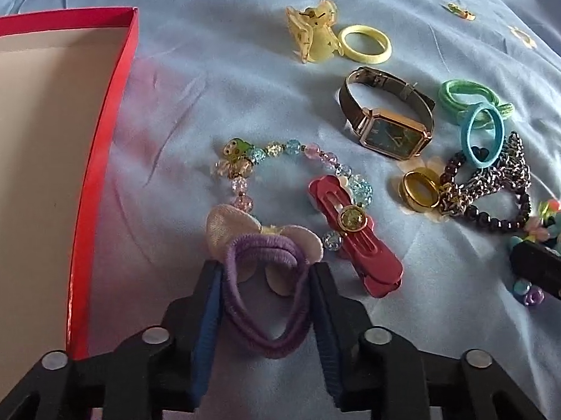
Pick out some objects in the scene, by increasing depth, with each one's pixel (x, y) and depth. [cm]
1. red hair clip: [380, 271]; 12.3 cm
2. beaded bracelet: [239, 160]; 15.9 cm
3. gold ring: [419, 188]; 16.4 cm
4. wristwatch: [393, 135]; 17.0 cm
5. blue hair tie: [472, 113]; 17.1 cm
6. beaded bracelet: [511, 172]; 17.4 cm
7. green hair tie: [456, 109]; 19.1 cm
8. gold ring: [384, 41]; 21.7 cm

